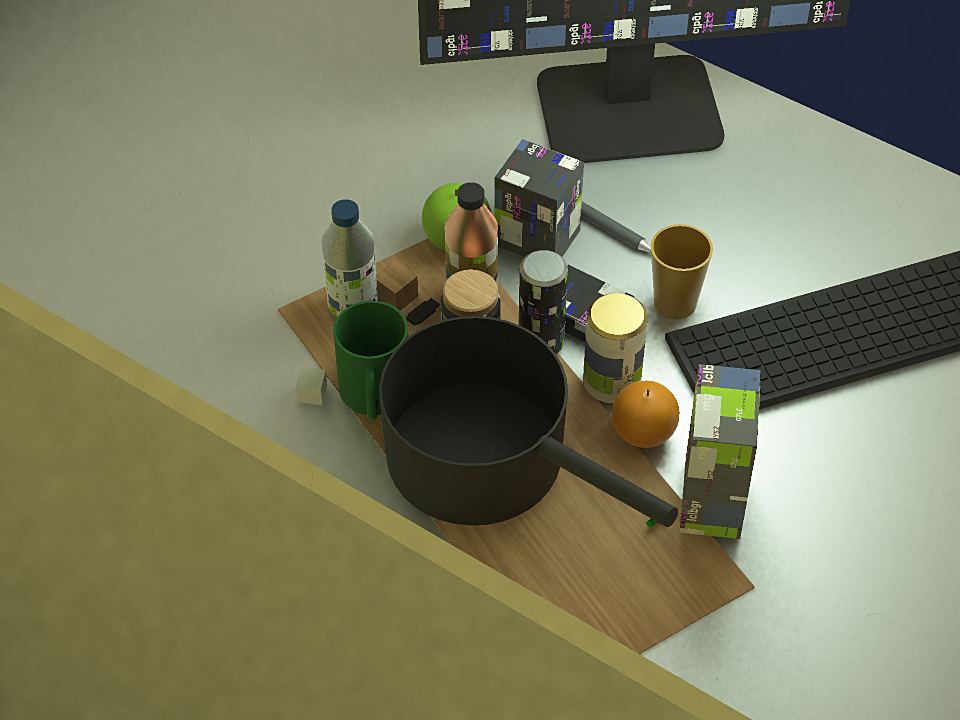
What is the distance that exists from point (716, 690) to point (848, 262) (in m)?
0.61

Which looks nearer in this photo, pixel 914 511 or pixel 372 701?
pixel 372 701

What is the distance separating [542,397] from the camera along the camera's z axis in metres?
2.19

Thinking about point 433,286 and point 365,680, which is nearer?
point 365,680

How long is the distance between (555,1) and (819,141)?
392mm

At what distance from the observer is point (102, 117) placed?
2.50 metres

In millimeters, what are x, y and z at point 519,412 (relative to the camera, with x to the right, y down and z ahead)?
(44, 59, 2201)

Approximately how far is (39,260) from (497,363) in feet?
1.91

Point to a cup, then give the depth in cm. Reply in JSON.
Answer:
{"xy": [679, 269], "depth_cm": 221.0}

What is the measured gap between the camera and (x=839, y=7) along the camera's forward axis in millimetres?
2407

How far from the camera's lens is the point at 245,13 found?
2.62 meters

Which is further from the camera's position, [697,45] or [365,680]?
[697,45]

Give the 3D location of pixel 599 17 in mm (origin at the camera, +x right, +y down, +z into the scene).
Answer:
(144, -412, 2369)

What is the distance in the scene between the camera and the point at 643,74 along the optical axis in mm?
2467

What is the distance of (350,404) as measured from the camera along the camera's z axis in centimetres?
220.4

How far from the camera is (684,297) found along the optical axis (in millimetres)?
2255

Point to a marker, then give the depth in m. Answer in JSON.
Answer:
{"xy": [614, 228], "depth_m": 2.361}

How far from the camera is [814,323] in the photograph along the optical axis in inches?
89.23

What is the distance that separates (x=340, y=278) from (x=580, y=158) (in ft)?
1.29
